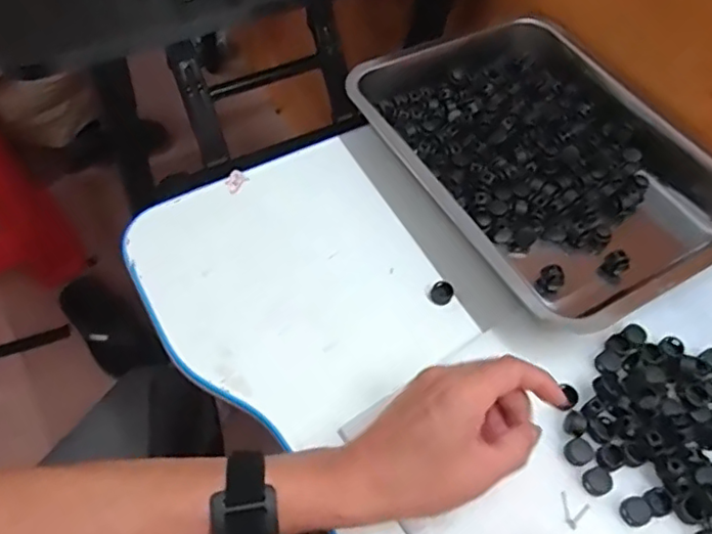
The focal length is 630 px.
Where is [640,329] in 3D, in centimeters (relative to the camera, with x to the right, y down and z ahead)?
(21.6, 4.7, 48.5)

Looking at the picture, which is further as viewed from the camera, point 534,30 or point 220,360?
point 534,30

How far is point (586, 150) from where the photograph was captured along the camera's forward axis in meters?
0.56

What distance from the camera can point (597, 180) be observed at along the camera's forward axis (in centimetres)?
55.6

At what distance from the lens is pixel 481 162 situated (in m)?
0.55

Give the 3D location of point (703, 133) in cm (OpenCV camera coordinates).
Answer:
(31.1, -12.0, 56.8)

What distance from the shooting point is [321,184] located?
55.1 centimetres

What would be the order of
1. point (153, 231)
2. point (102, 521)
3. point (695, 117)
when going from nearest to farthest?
point (102, 521)
point (153, 231)
point (695, 117)

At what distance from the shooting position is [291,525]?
0.35 meters

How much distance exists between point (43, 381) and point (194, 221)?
80.4 centimetres

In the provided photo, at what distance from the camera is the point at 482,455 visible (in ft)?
1.22

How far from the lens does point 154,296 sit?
478mm

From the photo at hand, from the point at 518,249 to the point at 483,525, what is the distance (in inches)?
8.86

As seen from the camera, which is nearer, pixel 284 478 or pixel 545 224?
pixel 284 478

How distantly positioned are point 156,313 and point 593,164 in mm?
395

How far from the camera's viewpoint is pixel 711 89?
55.4 cm

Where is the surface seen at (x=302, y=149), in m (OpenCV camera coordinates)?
(-0.050, -0.109, 0.573)

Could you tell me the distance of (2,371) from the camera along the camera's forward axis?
44.01 inches

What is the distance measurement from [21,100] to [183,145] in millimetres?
470

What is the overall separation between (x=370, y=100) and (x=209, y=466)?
370 millimetres

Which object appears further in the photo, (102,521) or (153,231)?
(153,231)

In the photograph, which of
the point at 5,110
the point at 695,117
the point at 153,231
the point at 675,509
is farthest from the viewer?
the point at 5,110

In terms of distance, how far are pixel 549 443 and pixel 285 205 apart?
277mm
